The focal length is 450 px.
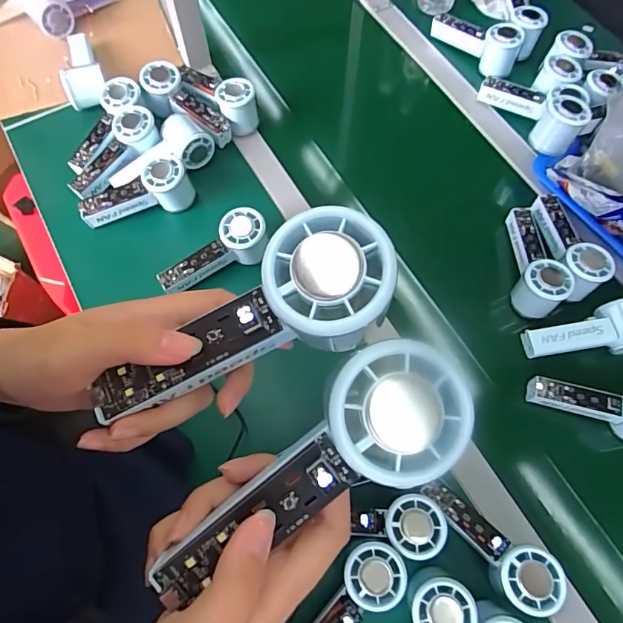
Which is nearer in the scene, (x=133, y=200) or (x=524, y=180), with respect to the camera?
(x=133, y=200)

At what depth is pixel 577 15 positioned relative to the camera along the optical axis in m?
0.80

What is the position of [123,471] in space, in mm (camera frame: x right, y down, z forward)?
(-154, 131, 366)

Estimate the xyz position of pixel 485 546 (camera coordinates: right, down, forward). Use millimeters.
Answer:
(173, 233, 450)

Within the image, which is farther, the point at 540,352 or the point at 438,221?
the point at 438,221

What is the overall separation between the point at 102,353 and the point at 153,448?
0.25 meters

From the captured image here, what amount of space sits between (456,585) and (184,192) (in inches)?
22.12

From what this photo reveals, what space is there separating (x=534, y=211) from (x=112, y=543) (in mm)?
629

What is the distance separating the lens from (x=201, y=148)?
0.64 meters

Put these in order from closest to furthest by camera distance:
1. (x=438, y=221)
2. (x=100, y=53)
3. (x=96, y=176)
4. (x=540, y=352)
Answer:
1. (x=540, y=352)
2. (x=96, y=176)
3. (x=100, y=53)
4. (x=438, y=221)

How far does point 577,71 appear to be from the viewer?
0.69 meters

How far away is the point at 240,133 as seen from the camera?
2.228 feet

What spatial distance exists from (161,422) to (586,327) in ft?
1.74

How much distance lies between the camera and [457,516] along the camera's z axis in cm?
46.3

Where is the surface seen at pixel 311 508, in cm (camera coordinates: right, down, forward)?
(0.0, 8.4, 19.2)

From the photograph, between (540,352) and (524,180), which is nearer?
(540,352)

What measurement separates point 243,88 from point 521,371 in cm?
55.7

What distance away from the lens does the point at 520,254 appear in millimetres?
601

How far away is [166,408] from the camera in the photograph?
0.22 m

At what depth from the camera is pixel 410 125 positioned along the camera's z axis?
40.34 inches

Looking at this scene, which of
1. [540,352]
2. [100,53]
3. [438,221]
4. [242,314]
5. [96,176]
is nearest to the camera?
[242,314]

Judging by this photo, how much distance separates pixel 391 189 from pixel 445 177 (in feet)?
0.46

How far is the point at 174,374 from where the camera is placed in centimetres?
20.8
